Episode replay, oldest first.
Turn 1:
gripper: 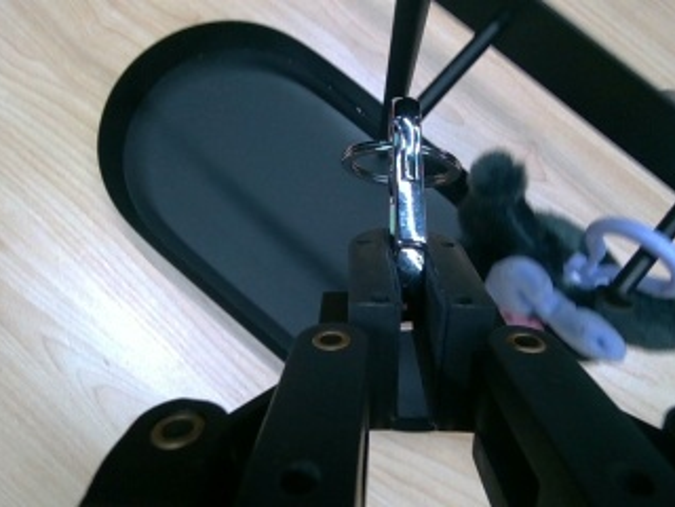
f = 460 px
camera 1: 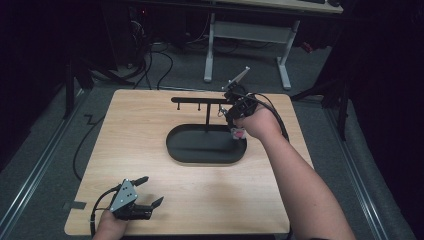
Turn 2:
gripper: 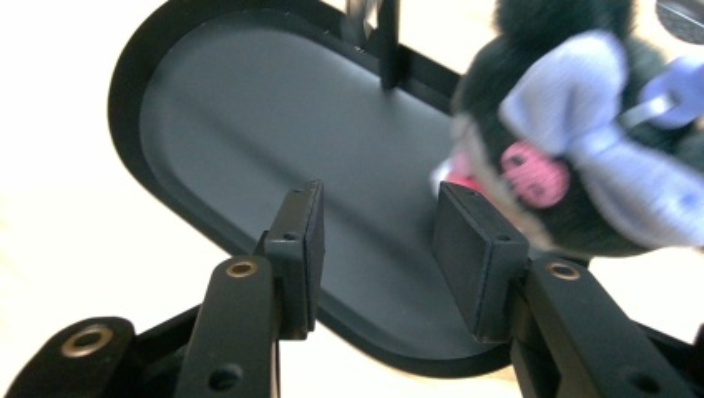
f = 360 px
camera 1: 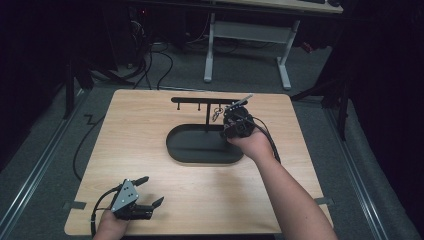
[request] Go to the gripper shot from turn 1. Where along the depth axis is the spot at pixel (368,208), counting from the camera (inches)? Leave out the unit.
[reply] 12
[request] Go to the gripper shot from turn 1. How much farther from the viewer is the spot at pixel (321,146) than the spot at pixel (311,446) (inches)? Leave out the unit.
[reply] 10
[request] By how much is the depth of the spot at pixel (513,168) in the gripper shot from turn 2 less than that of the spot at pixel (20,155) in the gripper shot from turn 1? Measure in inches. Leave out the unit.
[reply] 8
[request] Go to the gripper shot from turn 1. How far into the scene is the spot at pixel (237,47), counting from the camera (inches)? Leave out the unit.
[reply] 12
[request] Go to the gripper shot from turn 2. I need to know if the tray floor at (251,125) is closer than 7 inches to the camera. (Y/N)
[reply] N.
